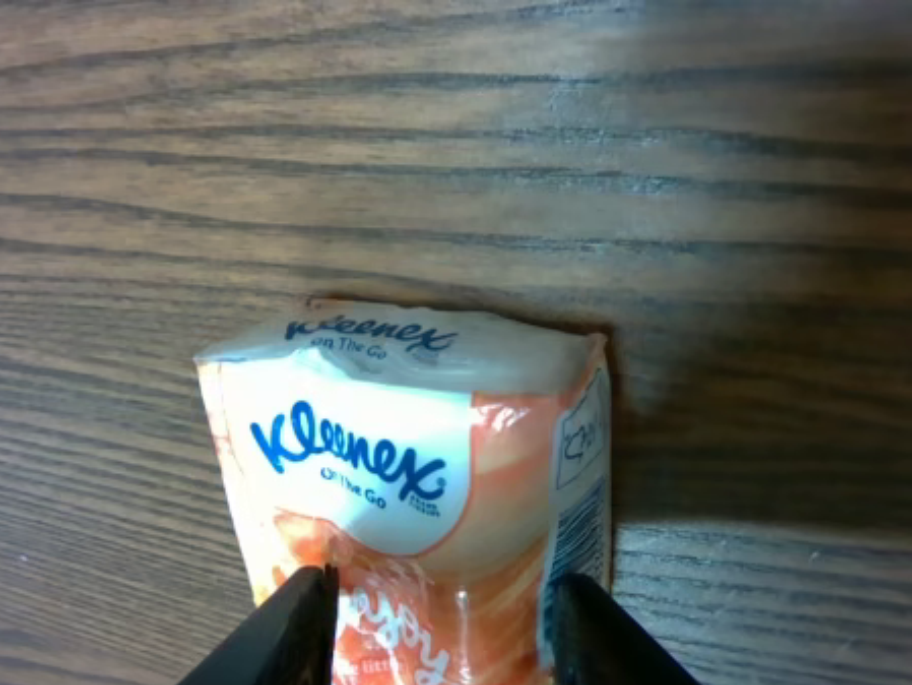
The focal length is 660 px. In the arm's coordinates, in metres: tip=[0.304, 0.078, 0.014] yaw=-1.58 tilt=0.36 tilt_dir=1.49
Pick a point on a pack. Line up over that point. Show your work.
Pack: pixel (409, 458)
Going straight down, the gripper lands at: (443, 605)
Error right in the image ≈ -0.003 m
Error up in the image ≈ 0.027 m
Image right, in the arm's axes = (cos(yaw), sin(yaw)) = (cos(-1.58), sin(-1.58)) = (-0.009, -1.000)
Image up, in the arm's axes = (-sin(yaw), cos(yaw)) = (1.000, -0.009)
Move = error right × image right + error up × image up = -0.003 × (-0.009, -1.000) + 0.027 × (1.000, -0.009) = (0.027, 0.003) m
Goal = tip + move = (0.304, 0.078) + (0.027, 0.003) = (0.331, 0.081) m
Distance to move = √(0.027² + 0.003²) = 0.027 m
Lined up before moving (within 0.02 m)? 0.027 ≥ 0.02, so no
